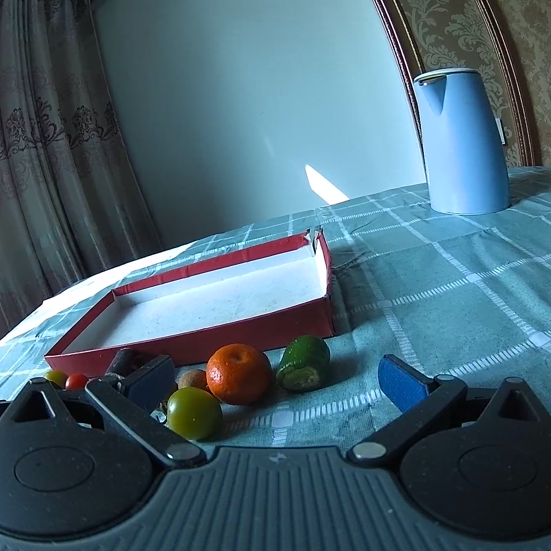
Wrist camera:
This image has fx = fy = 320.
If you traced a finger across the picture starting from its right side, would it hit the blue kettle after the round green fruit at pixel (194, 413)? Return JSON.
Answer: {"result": "no"}
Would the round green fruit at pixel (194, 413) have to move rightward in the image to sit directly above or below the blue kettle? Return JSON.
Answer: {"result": "yes"}
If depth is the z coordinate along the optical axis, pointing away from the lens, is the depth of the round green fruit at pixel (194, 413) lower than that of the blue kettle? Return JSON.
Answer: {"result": "yes"}
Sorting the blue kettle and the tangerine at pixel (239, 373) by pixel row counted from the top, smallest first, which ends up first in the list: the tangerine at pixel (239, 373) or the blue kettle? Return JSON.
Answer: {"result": "the blue kettle"}
